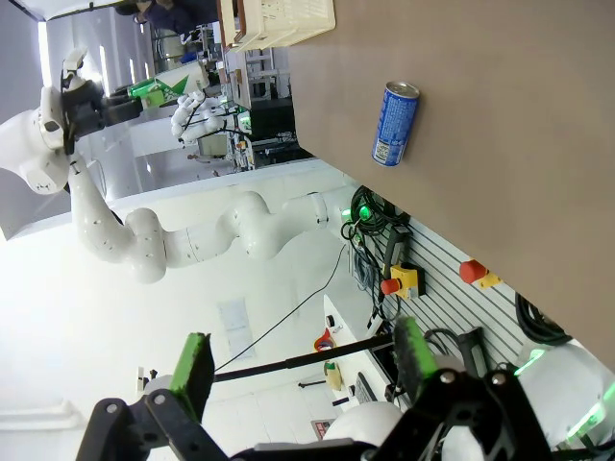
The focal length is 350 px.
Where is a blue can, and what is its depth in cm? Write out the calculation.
Pixel: (395, 122)
Opposite edges: (379, 120), (412, 128)
Size in the image = √((412 - 379)² + (128 - 120)²) = 34 px
Actual size ≈ 5.2 cm
Distance = focal length · actual size / size in the image = 350 · 5.2 / 34 = 53.5 cm
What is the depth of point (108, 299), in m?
1.90
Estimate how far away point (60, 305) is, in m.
1.81
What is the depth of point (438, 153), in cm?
46.9
